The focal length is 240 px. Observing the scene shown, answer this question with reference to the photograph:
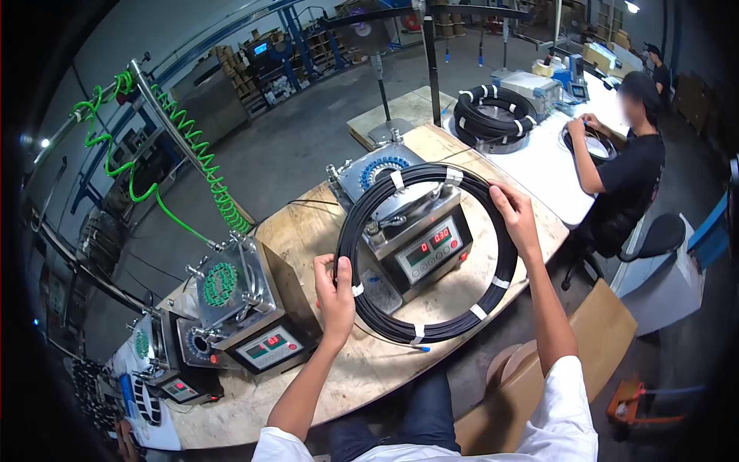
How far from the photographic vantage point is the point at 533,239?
1.088ft

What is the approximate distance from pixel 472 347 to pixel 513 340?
0.819 feet

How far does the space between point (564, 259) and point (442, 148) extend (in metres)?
1.055

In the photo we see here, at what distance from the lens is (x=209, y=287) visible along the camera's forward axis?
1.328 feet

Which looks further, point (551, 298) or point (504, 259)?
point (504, 259)

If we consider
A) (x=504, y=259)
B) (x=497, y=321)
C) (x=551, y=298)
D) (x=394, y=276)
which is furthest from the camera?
(x=497, y=321)

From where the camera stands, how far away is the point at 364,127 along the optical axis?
217.1 cm

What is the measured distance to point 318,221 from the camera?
0.803 m

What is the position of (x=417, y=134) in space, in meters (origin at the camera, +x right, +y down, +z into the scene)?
(0.133, -0.336, 0.943)

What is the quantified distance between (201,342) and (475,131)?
4.131ft

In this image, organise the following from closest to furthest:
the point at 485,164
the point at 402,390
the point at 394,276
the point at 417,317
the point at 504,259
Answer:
1. the point at 504,259
2. the point at 394,276
3. the point at 417,317
4. the point at 485,164
5. the point at 402,390

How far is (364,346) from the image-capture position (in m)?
0.549

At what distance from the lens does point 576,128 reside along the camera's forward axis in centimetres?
73.8

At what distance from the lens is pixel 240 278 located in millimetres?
416

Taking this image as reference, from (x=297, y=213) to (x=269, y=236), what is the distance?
0.477ft

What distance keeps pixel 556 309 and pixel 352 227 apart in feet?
1.219

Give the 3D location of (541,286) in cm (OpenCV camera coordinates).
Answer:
(25.6, 11.6, 31.3)

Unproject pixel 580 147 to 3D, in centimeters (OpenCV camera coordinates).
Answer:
(79.8, -27.6, 69.2)

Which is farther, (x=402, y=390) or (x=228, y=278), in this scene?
(x=402, y=390)

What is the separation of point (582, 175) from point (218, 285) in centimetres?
117.1

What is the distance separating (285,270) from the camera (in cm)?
71.1

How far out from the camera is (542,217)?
0.637 m
